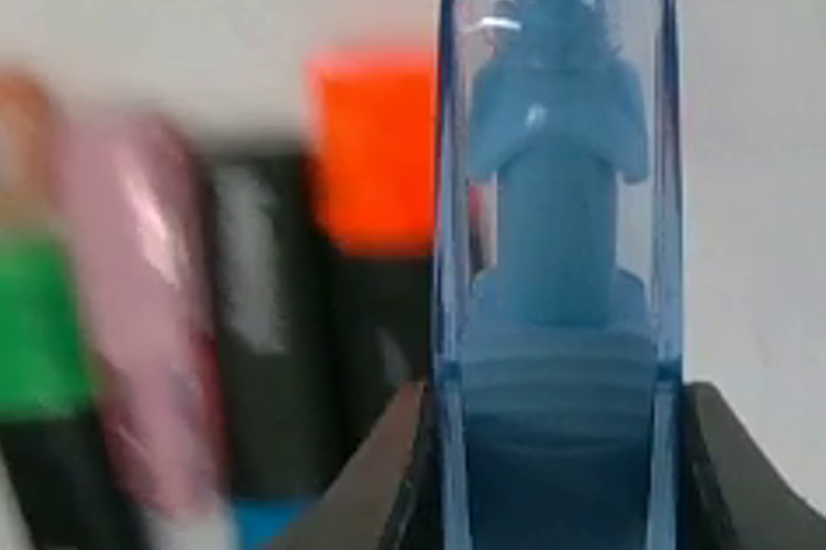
Prompt: Please, the length of the pink highlighter at (120, 155)? Round it.
Response: The true length of the pink highlighter at (120, 155), not its pixel size, is 8 cm.

Prompt: Identify the one closer to the camera: the blue cap at (558, 43) or the orange cap at (369, 92).
Response: The blue cap at (558, 43) and the orange cap at (369, 92) differ in depth, and the closer of them is the blue cap.

Prompt: How far is the pink highlighter at (120, 155) from me, looking through this camera? Round it.
Response: The distance from the camera to the pink highlighter at (120, 155) is 27 cm.

